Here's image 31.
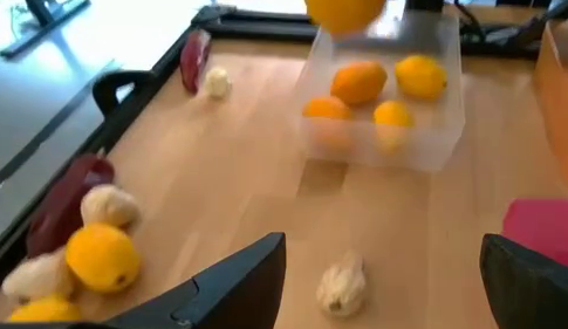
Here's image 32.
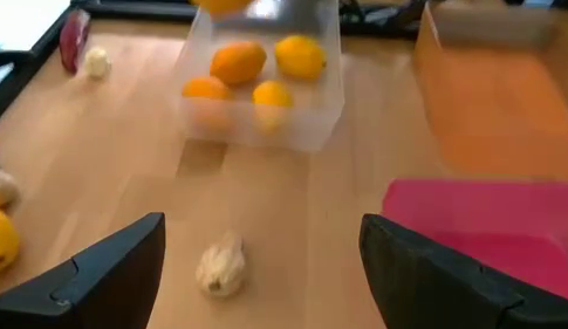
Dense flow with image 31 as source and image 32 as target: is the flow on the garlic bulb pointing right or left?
left
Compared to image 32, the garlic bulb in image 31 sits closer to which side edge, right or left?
right
